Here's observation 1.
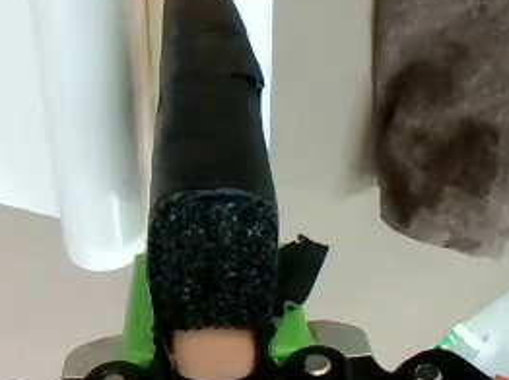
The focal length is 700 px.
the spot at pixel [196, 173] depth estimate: 12 cm
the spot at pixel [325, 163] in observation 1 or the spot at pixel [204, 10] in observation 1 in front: the spot at pixel [204, 10] in observation 1
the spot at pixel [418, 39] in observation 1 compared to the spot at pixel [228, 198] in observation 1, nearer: the spot at pixel [228, 198] in observation 1
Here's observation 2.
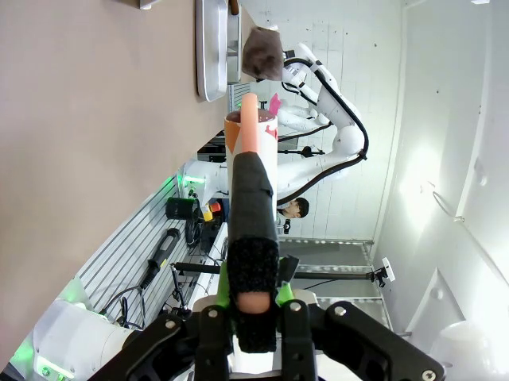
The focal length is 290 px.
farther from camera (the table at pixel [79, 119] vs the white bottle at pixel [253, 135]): the table
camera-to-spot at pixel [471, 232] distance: 201 cm
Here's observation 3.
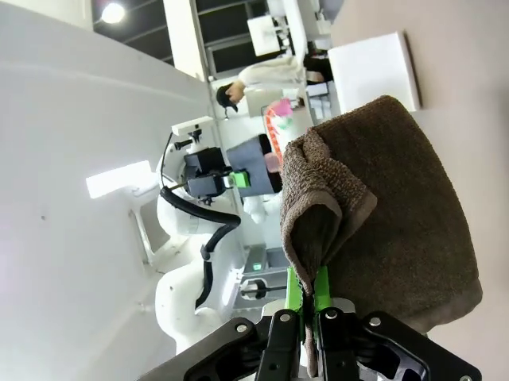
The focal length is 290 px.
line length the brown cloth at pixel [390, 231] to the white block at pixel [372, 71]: 27 cm
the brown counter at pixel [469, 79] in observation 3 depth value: 19 cm
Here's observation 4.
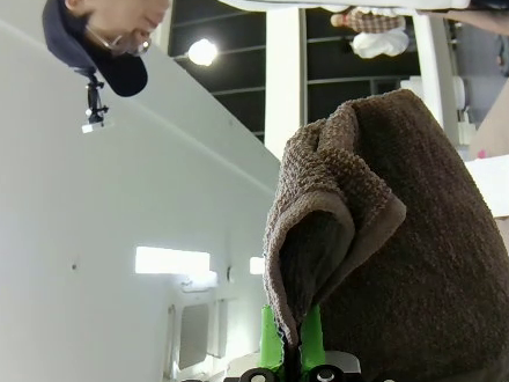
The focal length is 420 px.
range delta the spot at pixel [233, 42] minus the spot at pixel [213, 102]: 306 cm
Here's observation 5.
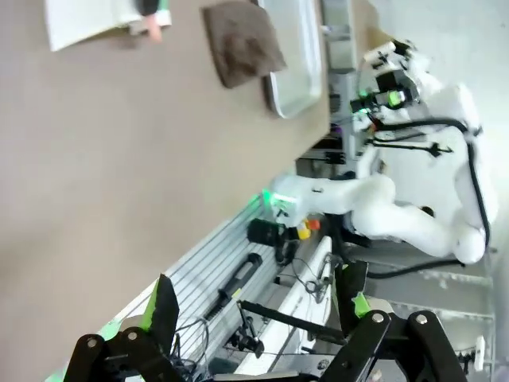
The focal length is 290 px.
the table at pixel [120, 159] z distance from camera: 34 cm
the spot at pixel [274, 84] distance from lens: 60 cm
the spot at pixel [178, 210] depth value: 45 cm
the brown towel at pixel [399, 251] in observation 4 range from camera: 15 cm
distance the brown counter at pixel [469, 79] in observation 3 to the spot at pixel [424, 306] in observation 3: 20 cm
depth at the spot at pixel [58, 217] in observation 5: 28 cm
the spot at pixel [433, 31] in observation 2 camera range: 246 cm
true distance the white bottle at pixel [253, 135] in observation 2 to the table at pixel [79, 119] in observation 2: 26 cm
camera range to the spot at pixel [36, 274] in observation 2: 24 cm
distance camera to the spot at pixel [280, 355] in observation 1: 12 cm
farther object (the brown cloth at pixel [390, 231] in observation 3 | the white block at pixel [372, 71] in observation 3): the white block
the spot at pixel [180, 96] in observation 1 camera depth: 14 cm
